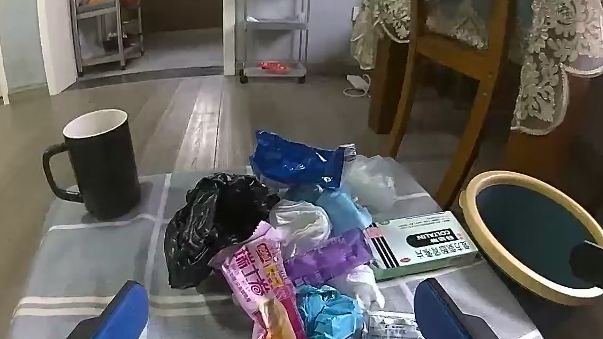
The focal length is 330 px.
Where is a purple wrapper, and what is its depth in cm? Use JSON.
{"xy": [329, 259], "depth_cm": 27.5}
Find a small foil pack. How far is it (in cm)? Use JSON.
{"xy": [389, 331], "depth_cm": 24.5}
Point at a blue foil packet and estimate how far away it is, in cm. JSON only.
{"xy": [294, 160], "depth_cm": 27.0}
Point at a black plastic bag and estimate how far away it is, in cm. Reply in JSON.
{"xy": [210, 230], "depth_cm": 24.2}
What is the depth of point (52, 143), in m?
1.07
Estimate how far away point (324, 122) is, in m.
1.23
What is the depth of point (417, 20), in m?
0.76
